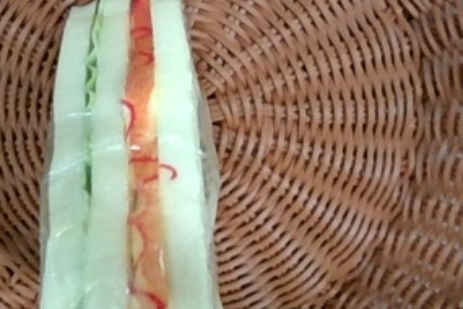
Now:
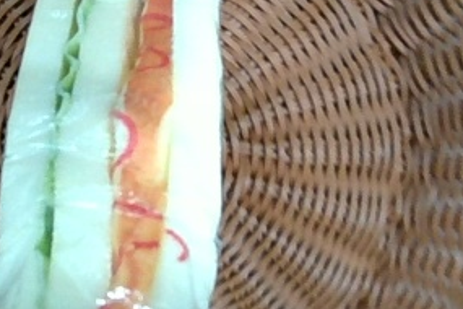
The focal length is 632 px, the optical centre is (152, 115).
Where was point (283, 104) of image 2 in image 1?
[303, 68]
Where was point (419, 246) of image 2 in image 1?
[431, 197]
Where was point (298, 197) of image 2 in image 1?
[317, 154]
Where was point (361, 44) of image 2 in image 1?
[375, 9]
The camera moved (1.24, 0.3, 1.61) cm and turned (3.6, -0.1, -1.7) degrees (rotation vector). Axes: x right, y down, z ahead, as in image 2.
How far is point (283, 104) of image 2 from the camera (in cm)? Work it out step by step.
Match in image 1: (303, 68)
Lens distortion: small
With the camera's turn undone = (303, 68) rotated by (-3.6, 0.1, 1.7) degrees = (305, 112)
Disparity in x = 305 − 283 = 22 px
Pixels from centre = 305 − 152 = 153 px
Depth = (focal length × move right − pixels from centre × move ahead) / disparity = (632 × 1.24 − 153 × 1.61) / 22 = (783.68 − 246.33) / 22 = 537.35 / 22 = 24.4 cm
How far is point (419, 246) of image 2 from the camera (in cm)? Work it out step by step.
Match in image 1: (431, 197)
Lens distortion: small
With the camera's turn undone = (431, 197) rotated by (-3.6, 0.1, 1.7) degrees = (432, 246)
Disparity in x = 432 − 419 = 13 px
Pixels from centre = 432 − 152 = 280 px
Depth = (focal length × move right − pixels from centre × move ahead) / disparity = (632 × 1.24 − 280 × 1.61) / 13 = (783.68 − 450.8) / 13 = 332.88 / 13 = 25.6 cm
